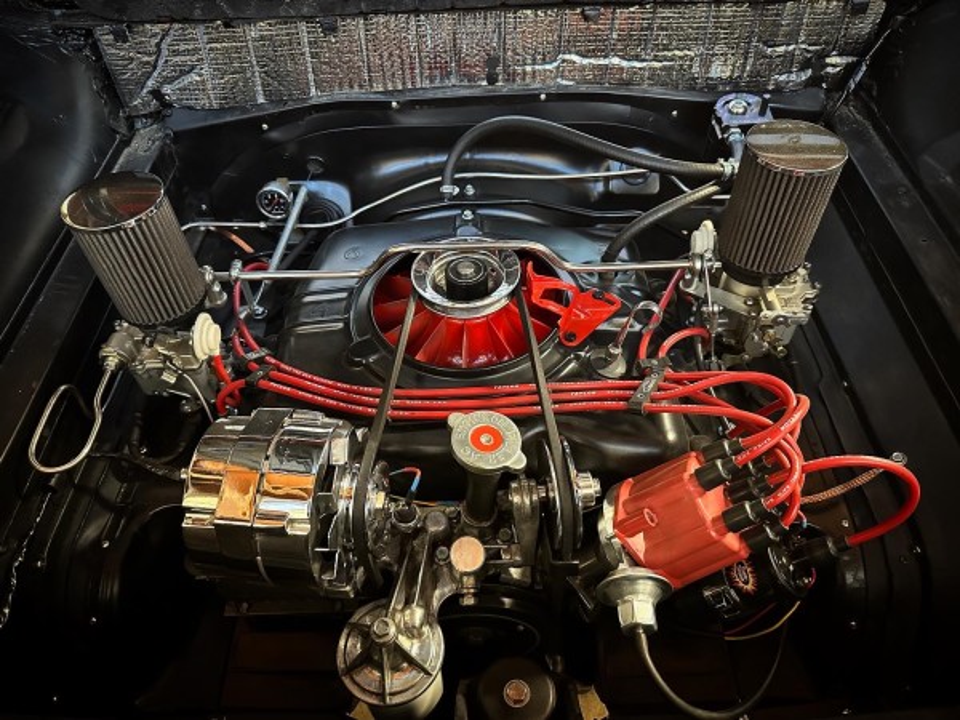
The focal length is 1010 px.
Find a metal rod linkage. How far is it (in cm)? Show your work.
Pixel: (458, 245)
Edge pixels: (213, 274), (717, 264)
Size in pixels = √((717 - 213)² + (274 - 264)²) = 504 px
Physical size ≈ 48.7 cm
Depth = focal length × physical size / size in pixels = 1010 × 48.7 / 504 = 97.6 cm
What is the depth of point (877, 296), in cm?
107.3
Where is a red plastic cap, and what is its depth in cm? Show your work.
Pixel: (676, 524)
Edge pixels: (626, 480), (724, 567)
Size in pixels = √((724 - 626)² + (567 - 480)²) = 131 px
Physical size ≈ 10.7 cm
Depth = focal length × physical size / size in pixels = 1010 × 10.7 / 131 = 82.5 cm
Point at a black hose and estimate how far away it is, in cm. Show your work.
Pixel: (583, 144)
Edge pixels: (461, 138), (730, 167)
Size in pixels = √((730 - 461)² + (167 - 138)²) = 271 px
Physical size ≈ 29.7 cm
Depth = focal length × physical size / size in pixels = 1010 × 29.7 / 271 = 110.7 cm
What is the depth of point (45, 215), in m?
1.051
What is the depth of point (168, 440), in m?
1.028
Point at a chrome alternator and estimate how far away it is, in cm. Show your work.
Pixel: (282, 503)
Edge pixels: (188, 472), (378, 536)
Size in pixels = √((378 - 188)² + (536 - 472)²) = 200 px
Physical size ≈ 16.2 cm
Depth = focal length × physical size / size in pixels = 1010 × 16.2 / 200 = 81.8 cm
